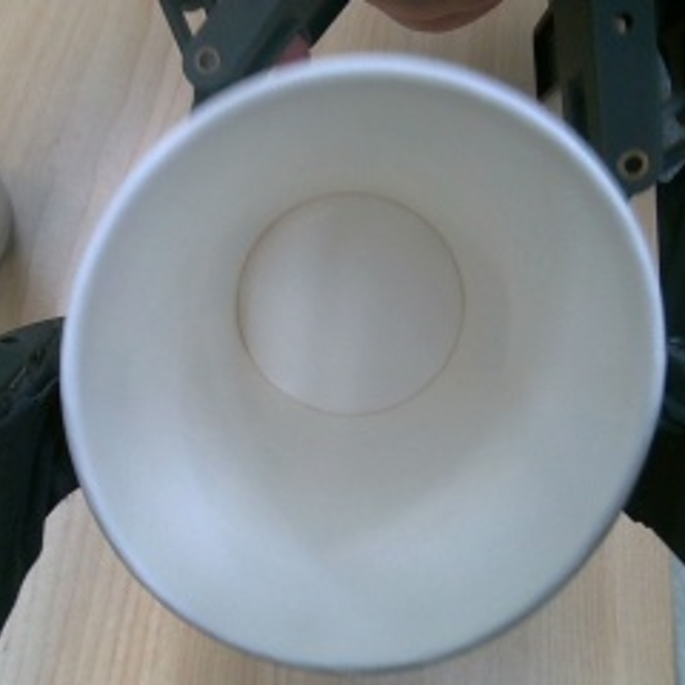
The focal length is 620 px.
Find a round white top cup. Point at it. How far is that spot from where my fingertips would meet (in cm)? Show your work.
Where the fingertips would meet: at (324, 383), depth ≈ 11.4 cm
Round white top cup: at (366, 358), depth ≈ 12.5 cm
Forward = object depth - fingertip depth = 12.5 - 11.4 = 1.1 cm
Right of the fingertips ≈ 1.0 cm
Down from the fingertips ≈ -0.4 cm
Straight-line distance = √(forward² + right² + down²) = √(1.1² + 1.0² + (-0.4)²) = 1.5 cm
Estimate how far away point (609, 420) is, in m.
0.079
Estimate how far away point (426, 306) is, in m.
0.119
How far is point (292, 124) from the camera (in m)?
0.078
